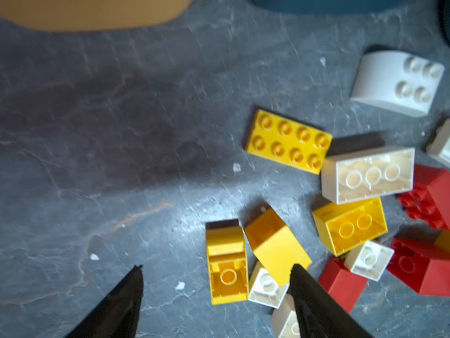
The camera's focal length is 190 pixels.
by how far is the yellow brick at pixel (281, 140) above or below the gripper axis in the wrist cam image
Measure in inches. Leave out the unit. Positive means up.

+1.5

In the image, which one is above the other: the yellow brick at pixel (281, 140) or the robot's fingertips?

the yellow brick at pixel (281, 140)

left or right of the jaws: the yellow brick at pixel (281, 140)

right

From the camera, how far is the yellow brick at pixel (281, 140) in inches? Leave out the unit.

5.9

